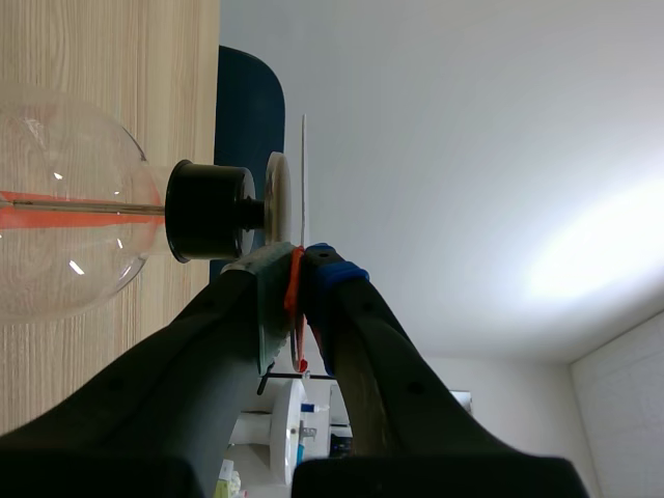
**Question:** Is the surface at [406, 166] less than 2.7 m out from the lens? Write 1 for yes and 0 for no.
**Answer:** 1

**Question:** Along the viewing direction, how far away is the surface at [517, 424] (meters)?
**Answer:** The camera is 2.39 m from the surface at [517, 424].

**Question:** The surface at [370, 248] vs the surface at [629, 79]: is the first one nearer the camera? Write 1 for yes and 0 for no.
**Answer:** 0

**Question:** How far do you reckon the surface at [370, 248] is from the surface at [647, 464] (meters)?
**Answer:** Roughly 1.72 m.

